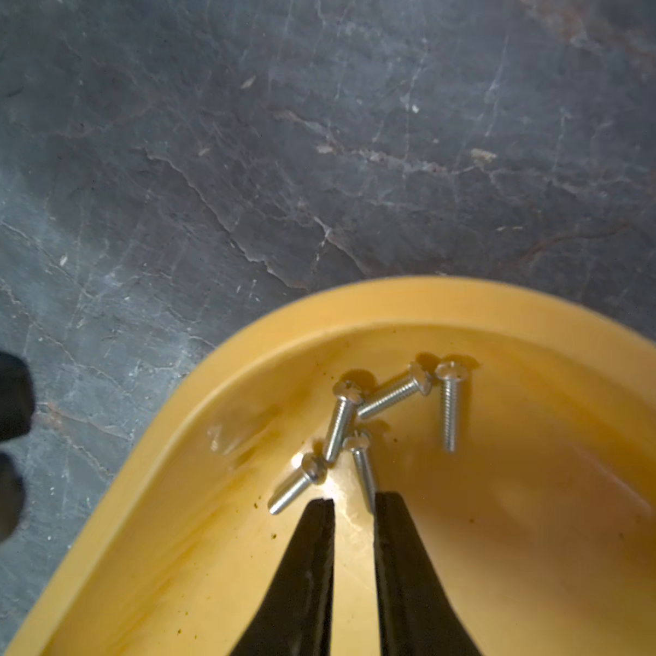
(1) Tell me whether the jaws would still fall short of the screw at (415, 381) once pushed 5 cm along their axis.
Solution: no
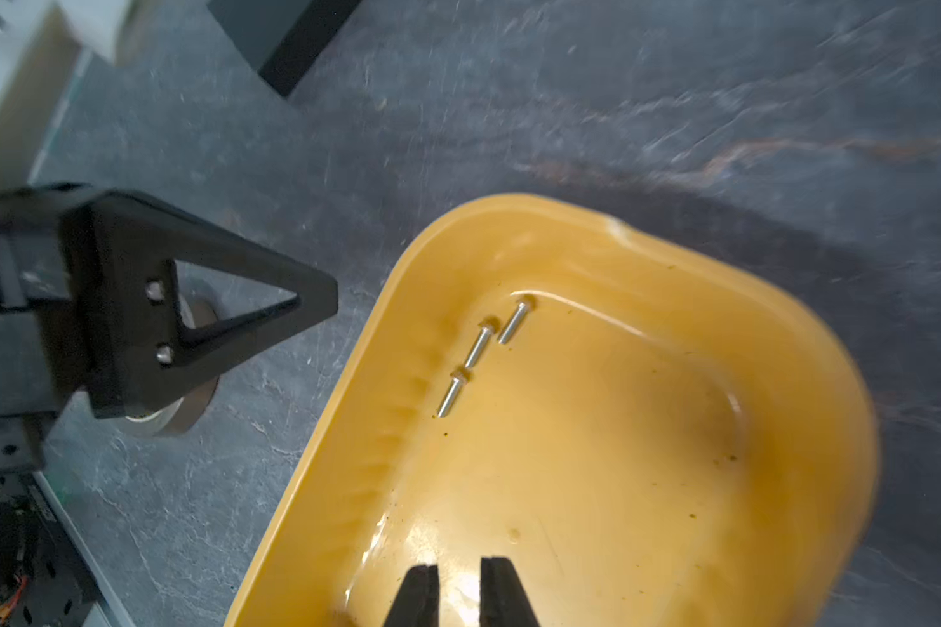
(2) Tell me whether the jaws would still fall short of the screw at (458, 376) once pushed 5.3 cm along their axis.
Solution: yes
